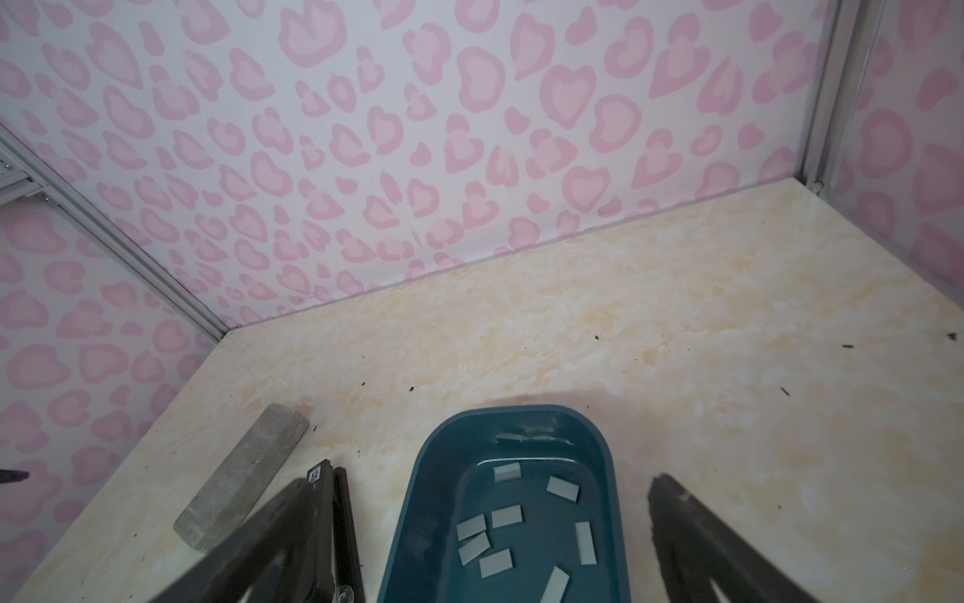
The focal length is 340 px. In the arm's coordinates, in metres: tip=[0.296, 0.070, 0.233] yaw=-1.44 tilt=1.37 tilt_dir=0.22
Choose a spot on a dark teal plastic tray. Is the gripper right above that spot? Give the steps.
Dark teal plastic tray: at (550, 438)
Going straight down, the gripper lands: below the image
Error right in the image ≈ -0.005 m
Error up in the image ≈ 0.120 m
Image right, in the arm's axes = (cos(yaw), sin(yaw)) = (cos(-1.44), sin(-1.44)) = (0.130, -0.991)
Image up, in the arm's axes = (-sin(yaw), cos(yaw)) = (0.991, 0.130)
Move = error right × image right + error up × image up = -0.005 × (0.130, -0.991) + 0.120 × (0.991, 0.130) = (0.118, 0.021) m
Target = tip + move = (0.296, 0.070) + (0.118, 0.021) = (0.414, 0.091) m
Distance to move = √(0.118² + 0.021²) = 0.120 m
Lined up (within 0.02 m)? 0.120 ≥ 0.02, so no
